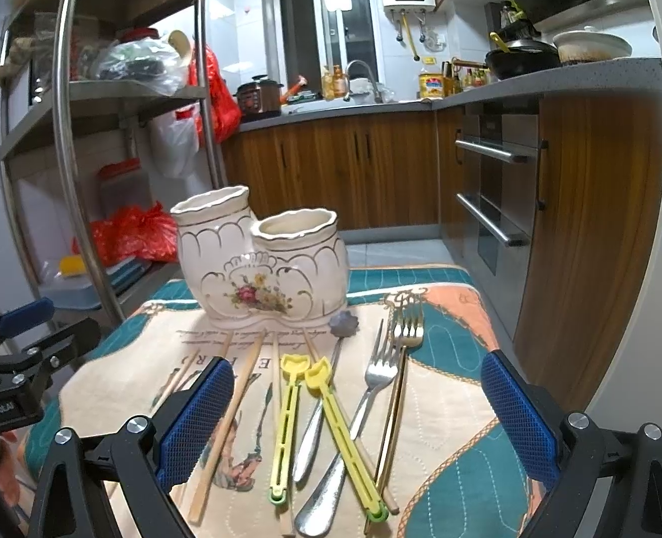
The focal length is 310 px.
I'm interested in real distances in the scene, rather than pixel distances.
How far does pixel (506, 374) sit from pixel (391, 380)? Looks like 14.7 cm.
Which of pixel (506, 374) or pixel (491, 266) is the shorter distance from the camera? Pixel (506, 374) is closer.
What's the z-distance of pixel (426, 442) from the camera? Maybe 16.5 cm.
